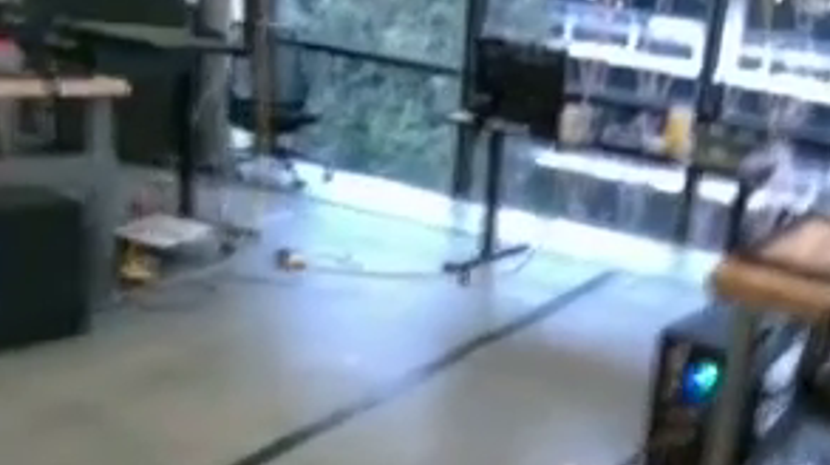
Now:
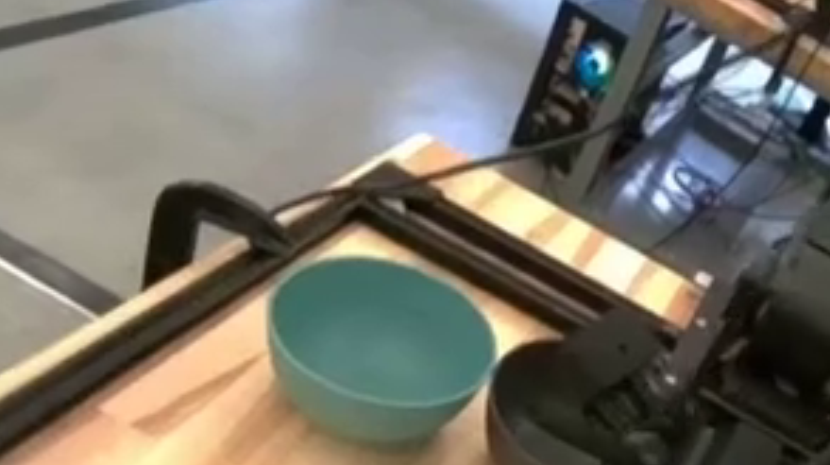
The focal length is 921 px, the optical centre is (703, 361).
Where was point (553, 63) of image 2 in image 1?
[663, 391]
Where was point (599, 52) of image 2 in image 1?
[703, 370]
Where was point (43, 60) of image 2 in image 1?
out of view
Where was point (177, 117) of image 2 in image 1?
out of view
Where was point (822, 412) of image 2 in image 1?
out of view
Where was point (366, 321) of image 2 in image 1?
out of view
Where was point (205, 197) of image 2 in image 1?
out of view
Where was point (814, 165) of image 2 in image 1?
out of view
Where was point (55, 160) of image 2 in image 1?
out of view
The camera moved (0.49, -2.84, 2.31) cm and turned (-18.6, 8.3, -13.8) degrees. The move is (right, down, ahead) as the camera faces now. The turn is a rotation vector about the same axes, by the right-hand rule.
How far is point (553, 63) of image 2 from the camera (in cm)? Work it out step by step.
Match in image 1: (663, 391)
Lens distortion: small
With the camera's turn undone = (663, 391) rotated by (18.6, -8.3, 13.8) degrees = (554, 56)
Disparity in y = 56 − 63 = -7 px, too small to triangulate
Depth ≈ 268.7 cm
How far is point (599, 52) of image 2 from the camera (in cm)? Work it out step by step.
Match in image 1: (703, 370)
Lens distortion: small
With the camera's turn undone = (703, 370) rotated by (18.6, -8.3, 13.8) degrees = (601, 45)
Disparity in y = 45 − 52 = -7 px, too small to triangulate
Depth ≈ 266.7 cm
